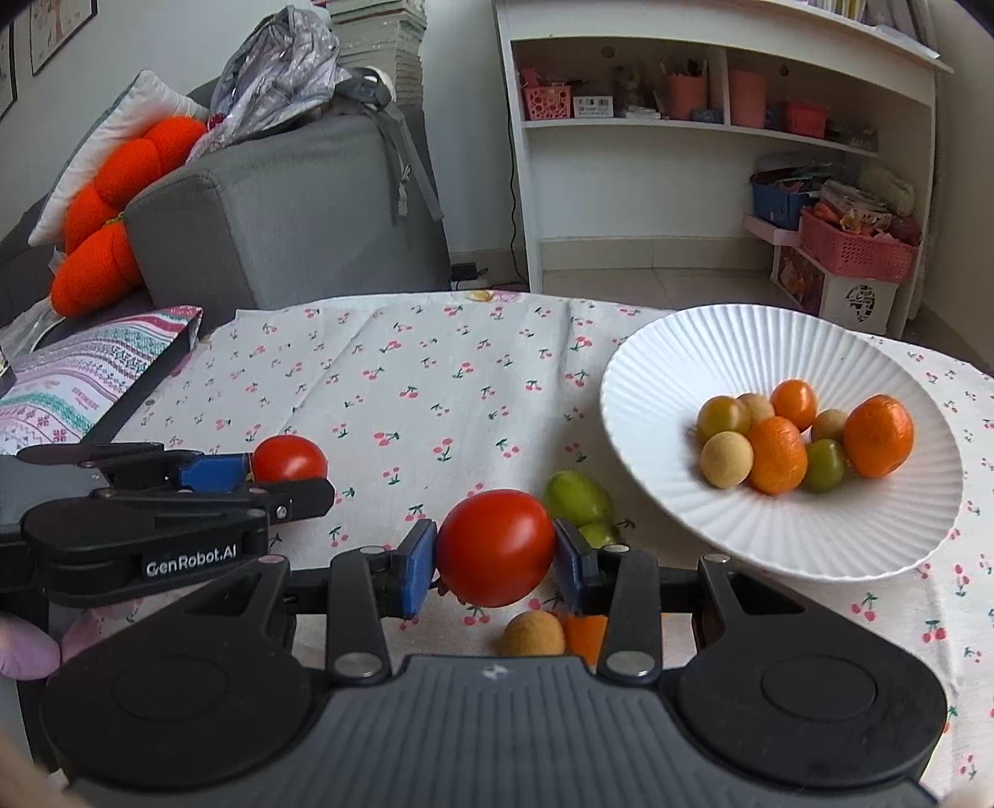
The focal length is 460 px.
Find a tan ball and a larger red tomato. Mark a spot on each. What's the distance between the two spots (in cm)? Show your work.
Tan ball: at (533, 633), depth ≈ 15.8 cm
Larger red tomato: at (496, 546), depth ≈ 12.0 cm
Offset in the image plane ≈ 4.7 cm
Depth offset = 15.8 − 12.0 = 3.8 cm
Distance = √(offset in the image plane² + depth offset²) = √(4.7² + 3.8²) = 6.0 cm
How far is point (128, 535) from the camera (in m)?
0.096
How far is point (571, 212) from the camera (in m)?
1.187
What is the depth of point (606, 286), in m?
1.178
